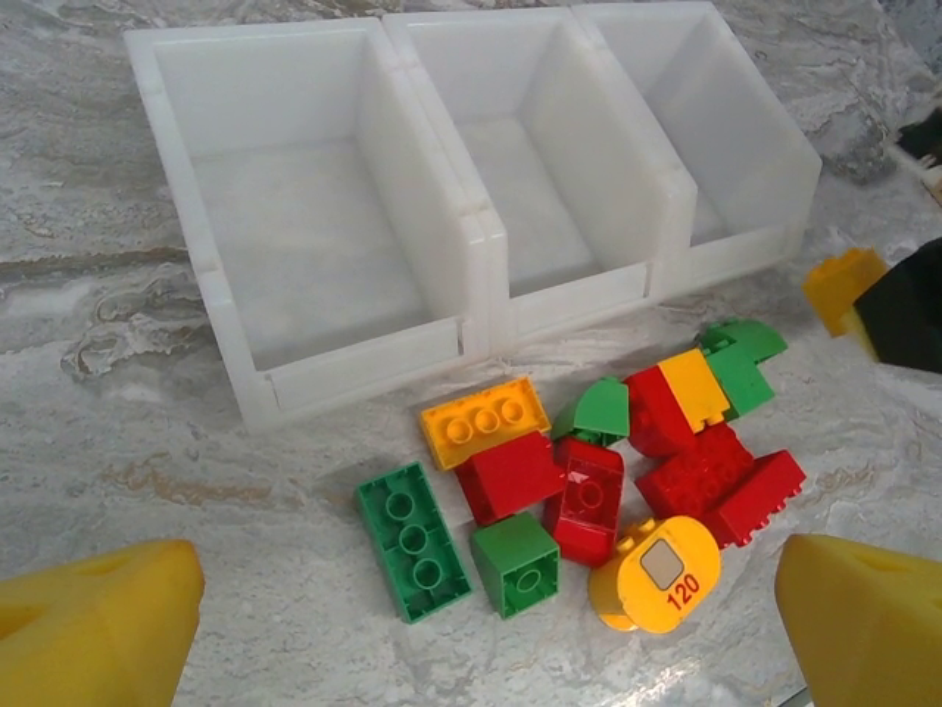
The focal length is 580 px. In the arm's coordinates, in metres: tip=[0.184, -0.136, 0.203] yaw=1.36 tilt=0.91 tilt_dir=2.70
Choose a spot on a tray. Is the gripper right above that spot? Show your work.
Tray: at (484, 252)
Where the gripper would land: (367, 602)
Error right in the image ≈ 0.035 m
Error up in the image ≈ 0.146 m
Image right, in the arm's axes = (cos(yaw), sin(yaw)) = (cos(1.36), sin(1.36)) = (0.209, 0.978)
Image up, in the arm's axes = (-sin(yaw), cos(yaw)) = (-0.978, 0.209)
Move = error right × image right + error up × image up = 0.035 × (0.209, 0.978) + 0.146 × (-0.978, 0.209) = (-0.135, 0.065) m
Target = tip + move = (0.184, -0.136) + (-0.135, 0.065) = (0.049, -0.071) m
Length of the move = √((-0.135)² + 0.065²) = 0.150 m
Lined up (within 0.02 m)? 0.150 ≥ 0.02, so no
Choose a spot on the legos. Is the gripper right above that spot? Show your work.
Legos: at (589, 486)
Where the gripper would land: (367, 602)
Error right in the image ≈ 0.106 m
Error up in the image ≈ 0.054 m
Image right, in the arm's axes = (cos(yaw), sin(yaw)) = (cos(1.36), sin(1.36)) = (0.209, 0.978)
Image up, in the arm's axes = (-sin(yaw), cos(yaw)) = (-0.978, 0.209)
Move = error right × image right + error up × image up = 0.106 × (0.209, 0.978) + 0.054 × (-0.978, 0.209) = (-0.031, 0.115) m
Target = tip + move = (0.184, -0.136) + (-0.031, 0.115) = (0.153, -0.021) m
Length of the move = √((-0.031)² + 0.115²) = 0.119 m
Lined up (within 0.02 m)? 0.119 ≥ 0.02, so no
